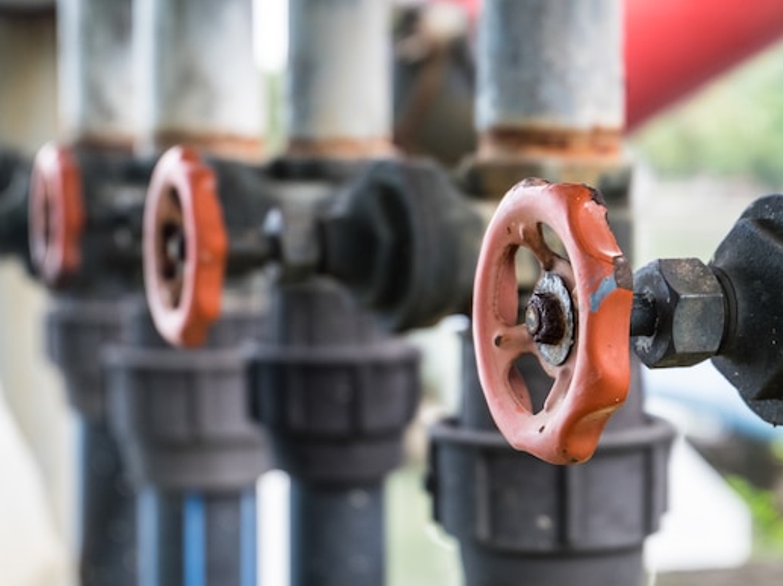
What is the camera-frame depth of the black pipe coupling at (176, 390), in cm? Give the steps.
Opposite edges: (224, 315), (224, 492)
Physical size across the line of sight ≈ 8.0 cm
Size in the image = 492 − 315 = 177 px
Focal length ≈ 2410 px
Distance = focal length × physical size ÷ size in the image = 2410 × 8.0 ÷ 177 = 108.9 cm
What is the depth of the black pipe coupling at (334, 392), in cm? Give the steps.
Opposite edges: (325, 277), (325, 484)
Physical size across the line of sight ≈ 8.5 cm
Size in the image = 484 − 277 = 207 px
Distance = focal length × physical size ÷ size in the image = 2410 × 8.5 ÷ 207 = 99.0 cm
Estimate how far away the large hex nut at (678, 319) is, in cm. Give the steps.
Opposite edges: (679, 258), (679, 367)
Physical size across the line of sight ≈ 3.0 cm
Size in the image = 367 − 258 = 109 px
Distance = focal length × physical size ÷ size in the image = 2410 × 3.0 ÷ 109 = 66.3 cm
